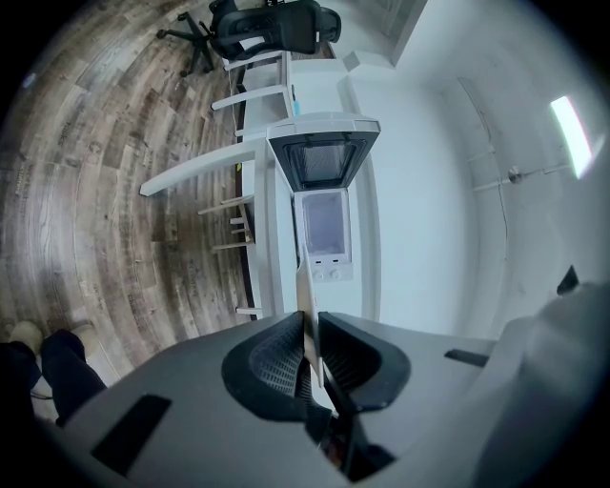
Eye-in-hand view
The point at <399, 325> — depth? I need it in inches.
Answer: About 53.0 in
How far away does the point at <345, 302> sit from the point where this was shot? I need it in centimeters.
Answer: About 147.2 cm
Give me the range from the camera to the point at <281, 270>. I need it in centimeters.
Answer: About 36.1 cm
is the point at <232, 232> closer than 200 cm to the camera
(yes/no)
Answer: Yes
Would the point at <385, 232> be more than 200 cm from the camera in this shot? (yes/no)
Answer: No
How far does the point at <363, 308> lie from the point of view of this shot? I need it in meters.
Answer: About 1.464 m
